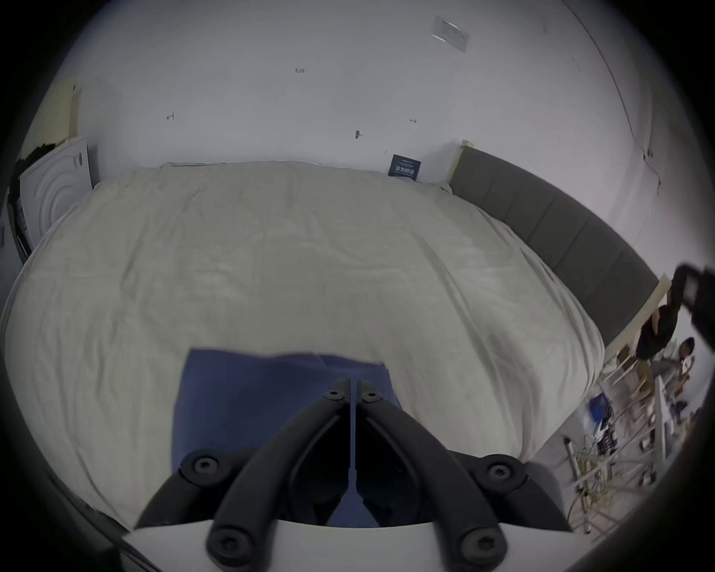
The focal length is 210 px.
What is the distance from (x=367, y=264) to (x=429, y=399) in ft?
0.75

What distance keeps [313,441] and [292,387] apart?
0.444 feet

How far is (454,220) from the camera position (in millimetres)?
636

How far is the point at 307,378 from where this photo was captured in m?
0.19

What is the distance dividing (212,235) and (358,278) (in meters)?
0.27

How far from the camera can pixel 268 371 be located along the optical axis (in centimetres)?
18.3

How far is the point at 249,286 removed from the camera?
25.8cm

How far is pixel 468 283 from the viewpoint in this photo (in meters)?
0.39

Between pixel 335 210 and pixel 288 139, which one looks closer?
pixel 335 210

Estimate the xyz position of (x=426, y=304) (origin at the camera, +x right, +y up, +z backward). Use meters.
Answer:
(0.107, -0.027, -0.319)

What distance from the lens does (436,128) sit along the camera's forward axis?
91.0cm

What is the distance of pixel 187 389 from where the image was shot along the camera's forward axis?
0.467 feet

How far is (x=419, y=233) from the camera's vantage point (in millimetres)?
494

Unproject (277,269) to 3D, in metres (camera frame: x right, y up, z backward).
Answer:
(-0.116, 0.025, -0.294)

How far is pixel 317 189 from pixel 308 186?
0.04 metres

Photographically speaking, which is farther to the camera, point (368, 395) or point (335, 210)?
point (335, 210)

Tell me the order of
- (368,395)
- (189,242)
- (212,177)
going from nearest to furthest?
1. (368,395)
2. (189,242)
3. (212,177)

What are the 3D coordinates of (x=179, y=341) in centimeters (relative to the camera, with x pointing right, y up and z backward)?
(-19.8, -6.0, -17.6)

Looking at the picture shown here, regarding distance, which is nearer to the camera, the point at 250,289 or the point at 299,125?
the point at 250,289

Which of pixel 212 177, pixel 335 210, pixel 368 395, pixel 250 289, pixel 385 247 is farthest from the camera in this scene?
pixel 212 177

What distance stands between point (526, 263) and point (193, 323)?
81.6cm

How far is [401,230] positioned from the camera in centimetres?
48.2

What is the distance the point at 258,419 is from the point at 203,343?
104 mm
